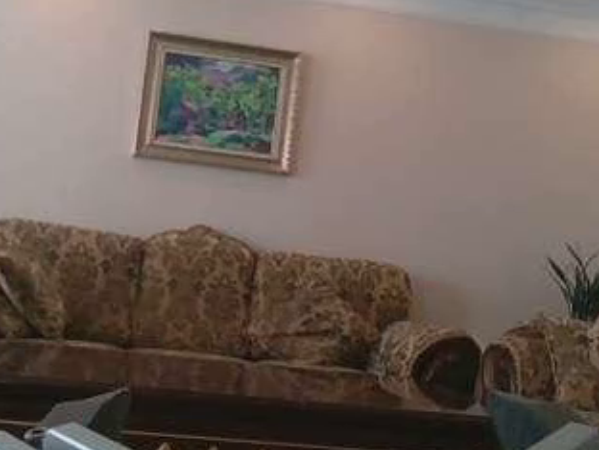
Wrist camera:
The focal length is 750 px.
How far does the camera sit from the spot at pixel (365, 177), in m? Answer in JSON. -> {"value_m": 3.983}
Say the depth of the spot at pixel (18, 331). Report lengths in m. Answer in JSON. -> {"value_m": 2.875}
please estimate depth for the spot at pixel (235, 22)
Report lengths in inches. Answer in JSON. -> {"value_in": 155.4}
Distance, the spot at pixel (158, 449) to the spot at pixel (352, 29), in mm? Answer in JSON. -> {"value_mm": 2901}
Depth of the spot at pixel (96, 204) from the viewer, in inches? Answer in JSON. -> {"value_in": 147.6}
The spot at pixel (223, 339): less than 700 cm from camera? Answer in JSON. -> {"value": true}
